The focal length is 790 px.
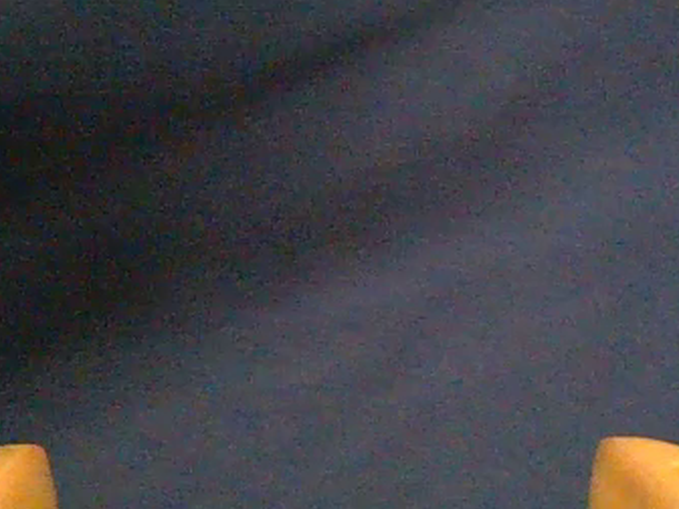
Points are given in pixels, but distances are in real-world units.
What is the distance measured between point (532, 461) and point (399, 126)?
8.0 centimetres

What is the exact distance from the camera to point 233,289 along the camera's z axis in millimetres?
162

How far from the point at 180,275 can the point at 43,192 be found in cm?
3.1

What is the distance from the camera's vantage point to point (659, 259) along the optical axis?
0.624 ft

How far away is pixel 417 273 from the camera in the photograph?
17.3cm

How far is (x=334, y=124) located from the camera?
0.168m

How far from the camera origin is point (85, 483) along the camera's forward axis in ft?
0.504

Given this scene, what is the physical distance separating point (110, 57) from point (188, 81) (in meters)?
0.016

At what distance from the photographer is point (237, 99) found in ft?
0.532

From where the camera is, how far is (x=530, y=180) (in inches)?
7.12

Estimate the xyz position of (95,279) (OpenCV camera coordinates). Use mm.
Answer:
(-48, 5, 154)

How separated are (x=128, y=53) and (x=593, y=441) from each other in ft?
0.437

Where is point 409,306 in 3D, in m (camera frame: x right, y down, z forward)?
(0.015, 0.011, 0.172)

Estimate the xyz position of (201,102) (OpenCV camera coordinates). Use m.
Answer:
(-0.029, -0.032, 0.160)

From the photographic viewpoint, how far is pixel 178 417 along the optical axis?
0.159 m

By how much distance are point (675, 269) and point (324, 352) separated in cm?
8.9

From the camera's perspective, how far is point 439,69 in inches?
6.89
